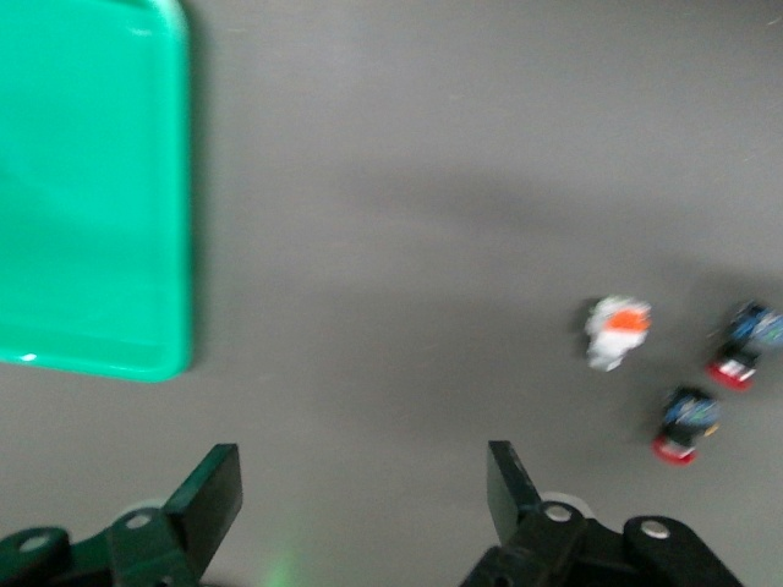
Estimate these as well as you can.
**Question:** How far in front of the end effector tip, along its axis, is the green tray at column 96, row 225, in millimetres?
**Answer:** 249 millimetres

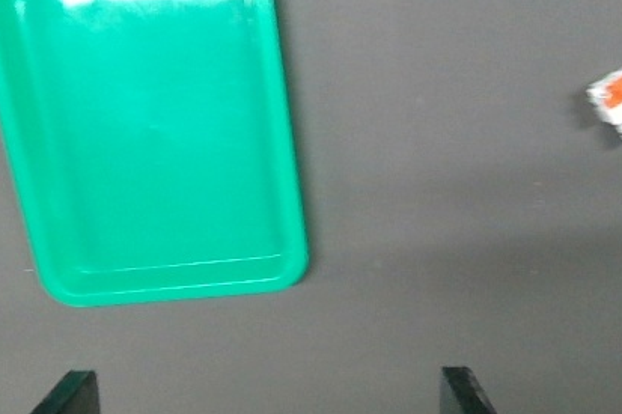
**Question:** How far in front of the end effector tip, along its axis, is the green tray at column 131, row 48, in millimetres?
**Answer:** 383 millimetres

